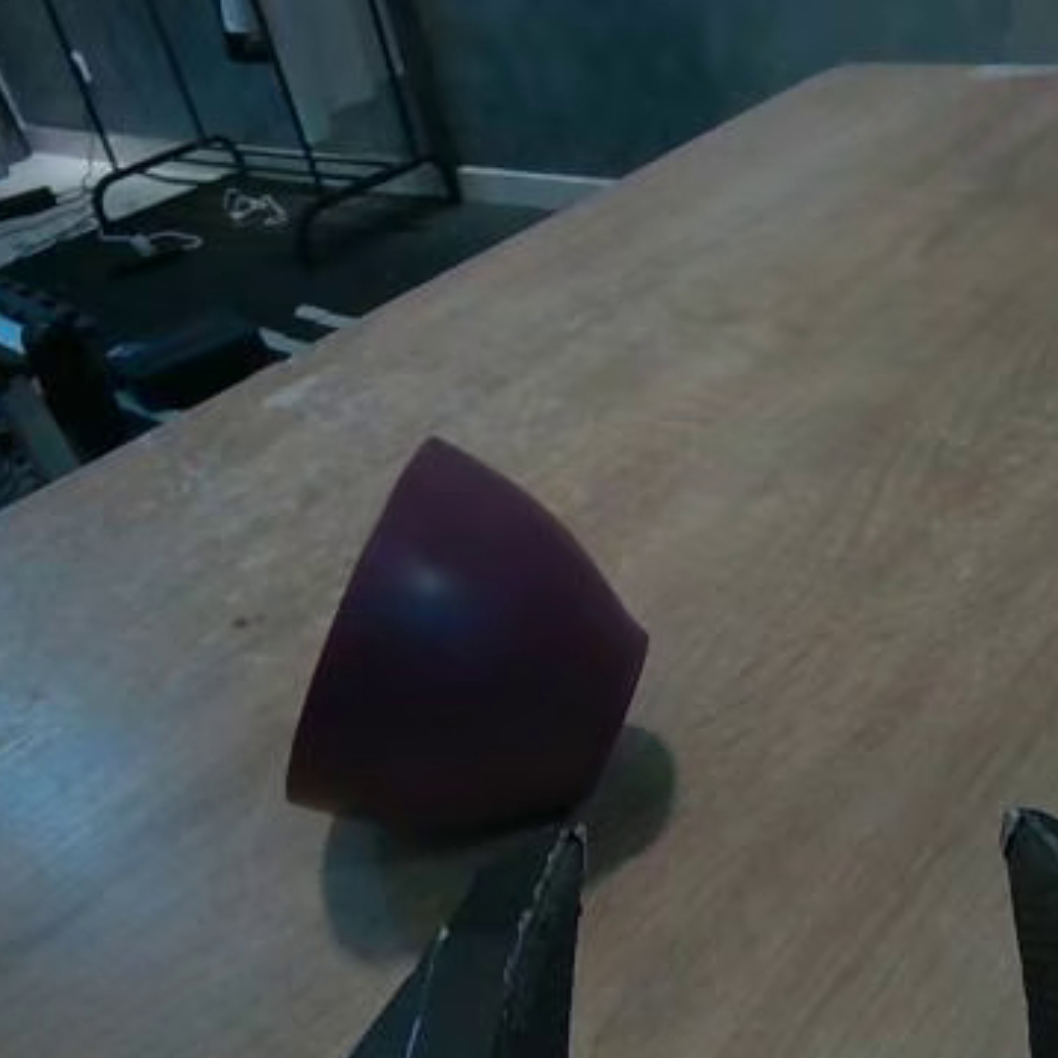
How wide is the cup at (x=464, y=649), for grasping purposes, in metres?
0.062 metres wide.
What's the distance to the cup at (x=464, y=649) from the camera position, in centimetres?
22.8 centimetres, roughly.
